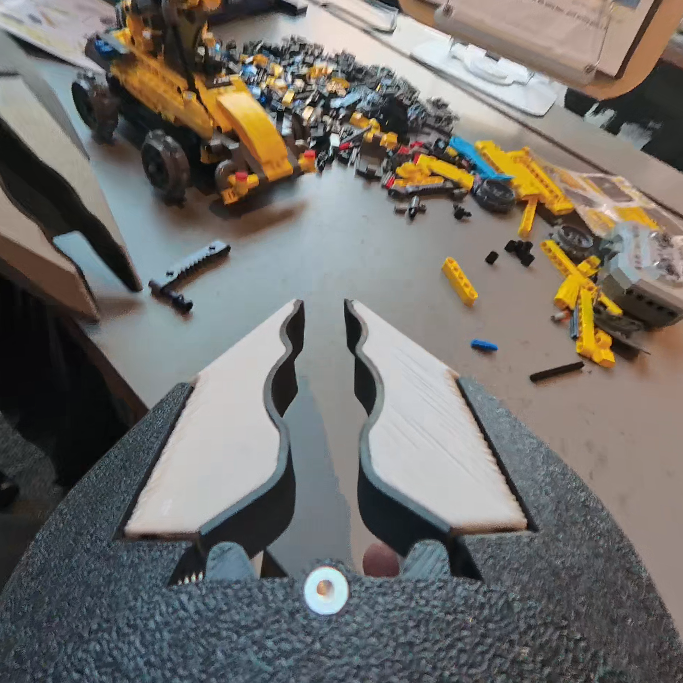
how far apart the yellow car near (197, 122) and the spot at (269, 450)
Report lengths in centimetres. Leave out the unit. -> 23.3
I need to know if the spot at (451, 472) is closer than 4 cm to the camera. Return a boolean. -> false
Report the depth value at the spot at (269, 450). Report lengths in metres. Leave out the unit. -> 0.076
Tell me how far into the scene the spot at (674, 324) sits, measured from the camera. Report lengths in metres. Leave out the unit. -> 0.326
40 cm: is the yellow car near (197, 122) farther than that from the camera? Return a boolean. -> false
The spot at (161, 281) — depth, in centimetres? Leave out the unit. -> 20.7
